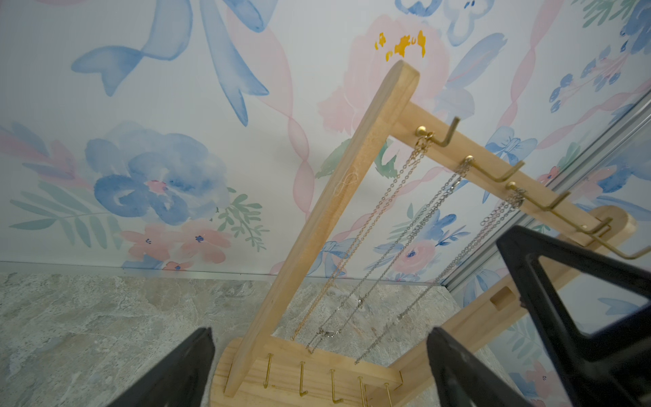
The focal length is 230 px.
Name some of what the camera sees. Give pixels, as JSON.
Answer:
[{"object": "gold necklace", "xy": [380, 218]}]

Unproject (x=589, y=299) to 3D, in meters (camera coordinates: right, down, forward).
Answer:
(0.591, 0.189, 0.498)

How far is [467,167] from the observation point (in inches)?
5.93

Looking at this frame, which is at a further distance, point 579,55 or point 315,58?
point 579,55

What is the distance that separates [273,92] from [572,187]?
719 millimetres

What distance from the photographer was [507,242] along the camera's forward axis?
12.6 cm

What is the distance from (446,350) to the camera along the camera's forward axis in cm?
8.1

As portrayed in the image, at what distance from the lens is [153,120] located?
250mm

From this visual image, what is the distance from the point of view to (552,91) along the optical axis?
0.39m

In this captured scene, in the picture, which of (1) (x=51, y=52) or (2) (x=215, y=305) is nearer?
(1) (x=51, y=52)

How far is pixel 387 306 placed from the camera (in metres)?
0.53

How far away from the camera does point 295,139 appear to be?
31.3cm

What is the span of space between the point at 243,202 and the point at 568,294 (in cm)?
74.1

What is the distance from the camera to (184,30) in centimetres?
21.4

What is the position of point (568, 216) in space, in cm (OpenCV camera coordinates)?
(18.6, 0.6, 17.0)

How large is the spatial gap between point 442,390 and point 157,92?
31.6 cm

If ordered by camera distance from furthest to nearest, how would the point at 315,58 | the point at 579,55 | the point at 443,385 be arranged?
the point at 579,55, the point at 315,58, the point at 443,385

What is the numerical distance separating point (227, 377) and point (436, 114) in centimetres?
45.5
